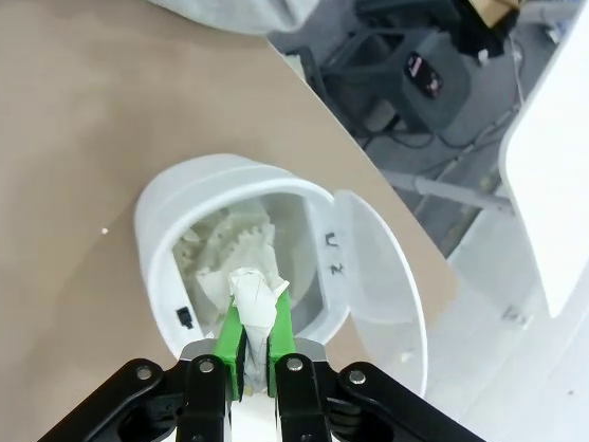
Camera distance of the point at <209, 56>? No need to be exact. 30 centimeters
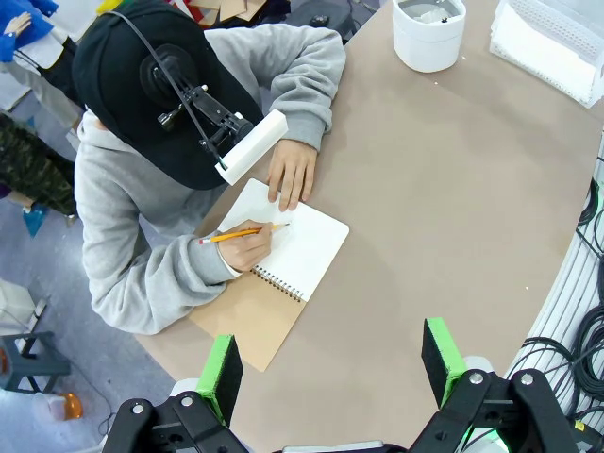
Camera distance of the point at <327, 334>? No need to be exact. 53 centimeters
